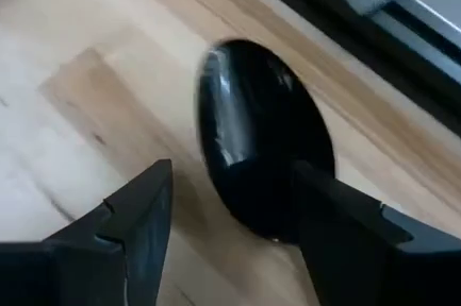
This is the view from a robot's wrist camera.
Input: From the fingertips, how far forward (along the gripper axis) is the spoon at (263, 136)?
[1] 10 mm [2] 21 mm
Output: 1
